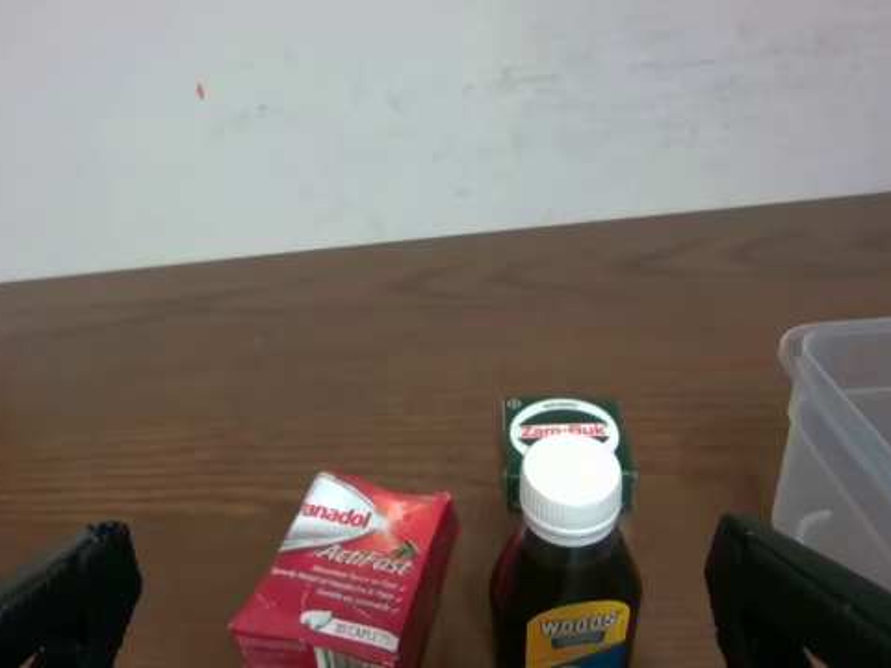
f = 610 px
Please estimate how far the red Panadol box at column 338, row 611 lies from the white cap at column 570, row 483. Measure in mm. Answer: around 114 millimeters
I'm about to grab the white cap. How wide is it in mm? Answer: around 29 millimeters
